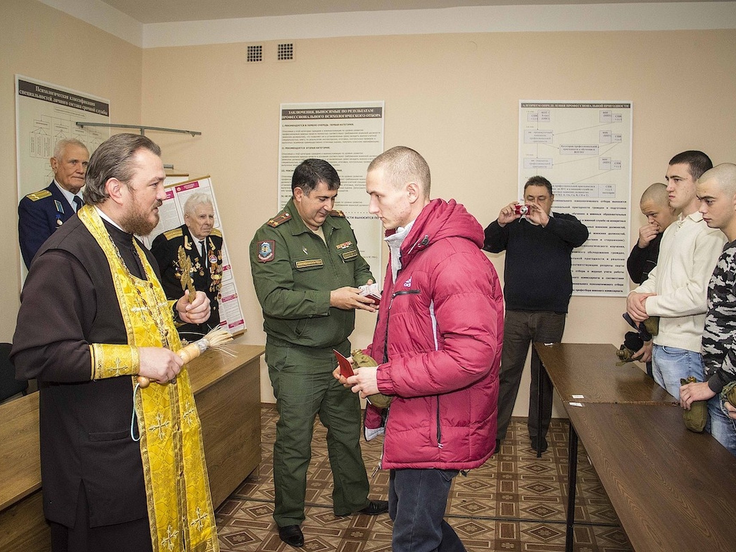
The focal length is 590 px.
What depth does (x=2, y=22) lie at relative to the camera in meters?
3.71

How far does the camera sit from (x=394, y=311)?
1885 mm

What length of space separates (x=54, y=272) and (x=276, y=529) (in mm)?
1904

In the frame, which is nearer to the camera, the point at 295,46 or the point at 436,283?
the point at 436,283

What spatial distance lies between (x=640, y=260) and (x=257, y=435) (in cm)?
261

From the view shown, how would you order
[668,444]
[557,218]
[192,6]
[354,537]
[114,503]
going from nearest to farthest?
[114,503] < [668,444] < [354,537] < [557,218] < [192,6]

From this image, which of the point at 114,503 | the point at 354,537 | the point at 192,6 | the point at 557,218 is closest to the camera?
the point at 114,503

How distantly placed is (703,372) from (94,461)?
7.81 feet

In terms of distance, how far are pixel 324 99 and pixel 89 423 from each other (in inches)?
144

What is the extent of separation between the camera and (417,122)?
468cm

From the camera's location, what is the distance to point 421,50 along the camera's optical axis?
4.64 meters

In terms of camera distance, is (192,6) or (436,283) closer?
(436,283)

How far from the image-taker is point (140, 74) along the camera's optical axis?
5.06m

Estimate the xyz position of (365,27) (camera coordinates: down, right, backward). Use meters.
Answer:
(-1.97, -0.02, -4.69)

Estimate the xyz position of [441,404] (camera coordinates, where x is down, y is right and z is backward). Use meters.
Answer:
(0.39, 0.22, -1.81)

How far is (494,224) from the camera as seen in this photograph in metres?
4.12

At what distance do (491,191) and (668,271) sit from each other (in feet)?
6.83

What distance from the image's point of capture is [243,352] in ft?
11.5

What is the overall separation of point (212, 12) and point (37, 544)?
4.13 m

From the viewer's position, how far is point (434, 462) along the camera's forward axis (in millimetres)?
1785

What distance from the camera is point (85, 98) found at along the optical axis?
442cm

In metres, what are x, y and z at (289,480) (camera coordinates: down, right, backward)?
(0.99, -0.38, -2.86)

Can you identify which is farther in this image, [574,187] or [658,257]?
[574,187]
